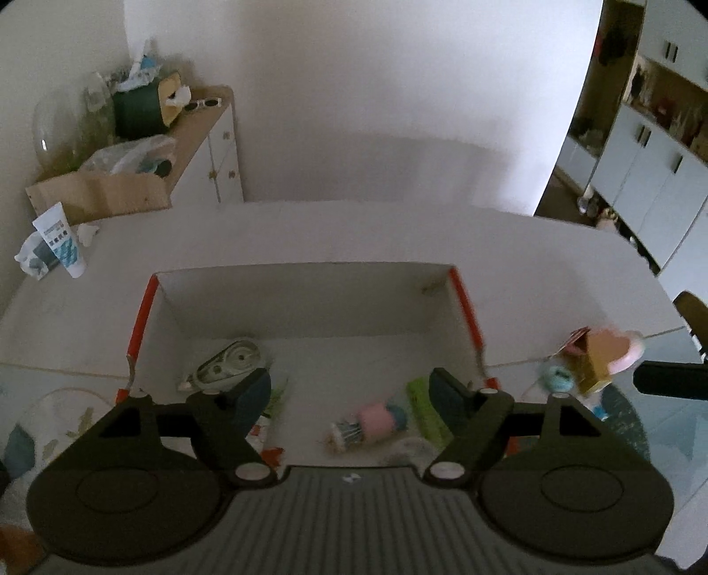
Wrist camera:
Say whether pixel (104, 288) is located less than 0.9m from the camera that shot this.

yes

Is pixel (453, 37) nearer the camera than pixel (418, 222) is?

no

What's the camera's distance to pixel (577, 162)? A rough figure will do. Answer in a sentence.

The depth is 2.16m.

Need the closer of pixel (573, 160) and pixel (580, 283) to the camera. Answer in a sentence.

I'd say pixel (580, 283).

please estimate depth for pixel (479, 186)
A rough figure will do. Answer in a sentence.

That's 1.24m.

